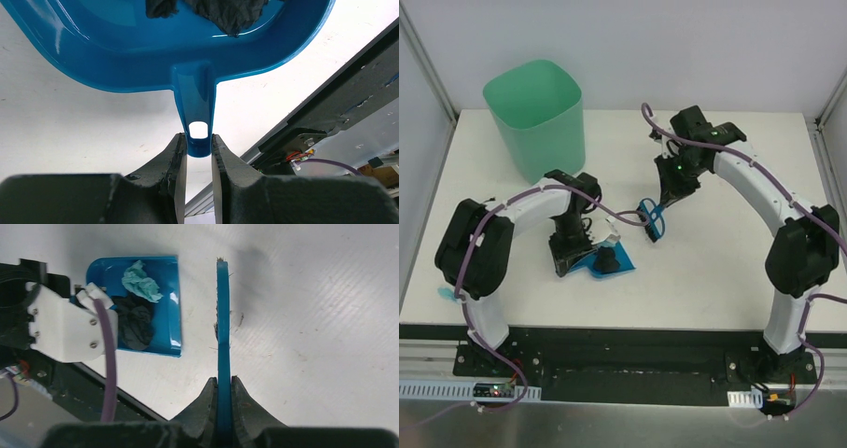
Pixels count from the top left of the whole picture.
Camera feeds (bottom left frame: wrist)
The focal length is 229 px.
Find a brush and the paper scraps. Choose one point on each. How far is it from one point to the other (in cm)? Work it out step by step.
Brush: pixel (222, 320), depth ≈ 12.3 cm
Paper scraps: pixel (140, 283), depth ≈ 27.5 cm
Gap across the image ≈ 12.0 cm
Depth gap = 27.5 − 12.3 = 15.2 cm
Total distance = √(gap across the image² + depth gap²) = √(12.0² + 15.2²) = 19.4 cm
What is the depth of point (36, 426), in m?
0.564
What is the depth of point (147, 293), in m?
0.278
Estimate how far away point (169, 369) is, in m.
0.345
